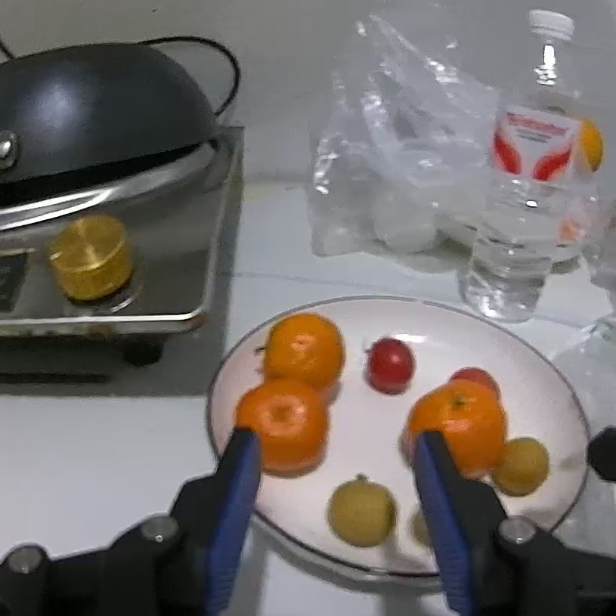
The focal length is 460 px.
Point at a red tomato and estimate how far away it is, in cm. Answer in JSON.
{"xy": [388, 365], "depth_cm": 23.2}
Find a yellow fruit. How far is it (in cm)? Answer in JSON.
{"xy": [523, 467], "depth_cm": 17.7}
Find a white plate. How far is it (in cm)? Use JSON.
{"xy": [447, 338], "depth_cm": 26.4}
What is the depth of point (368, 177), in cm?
35.8
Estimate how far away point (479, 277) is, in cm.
32.3
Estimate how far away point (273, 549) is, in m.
0.169
